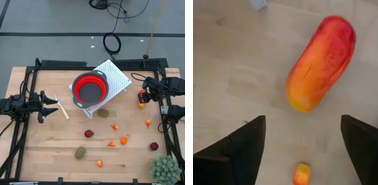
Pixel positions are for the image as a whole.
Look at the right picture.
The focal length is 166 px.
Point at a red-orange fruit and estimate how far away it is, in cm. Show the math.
Pixel: (321, 62)
Endpoints: (294, 107), (348, 21)
Apparent size = sqrt((348 - 294)**2 + (107 - 21)**2) = 102 px
Actual size ~ 11.6 cm
Depth = focal length * actual size / apparent size = 166 * 11.6 / 102 = 18.9 cm
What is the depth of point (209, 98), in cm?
25.8
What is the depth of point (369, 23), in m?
0.22
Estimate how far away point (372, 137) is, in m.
0.07
